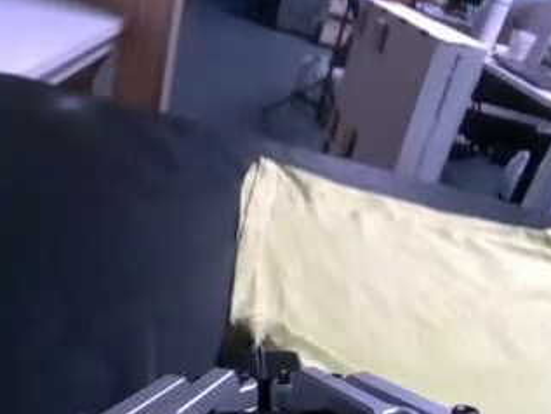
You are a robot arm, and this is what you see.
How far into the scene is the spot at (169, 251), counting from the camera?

Around 0.424 m

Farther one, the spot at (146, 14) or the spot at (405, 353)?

The spot at (146, 14)

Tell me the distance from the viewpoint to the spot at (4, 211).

Around 0.409 m

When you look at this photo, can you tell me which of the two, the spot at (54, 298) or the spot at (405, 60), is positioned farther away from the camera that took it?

The spot at (405, 60)

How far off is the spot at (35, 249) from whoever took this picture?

Around 0.379 m

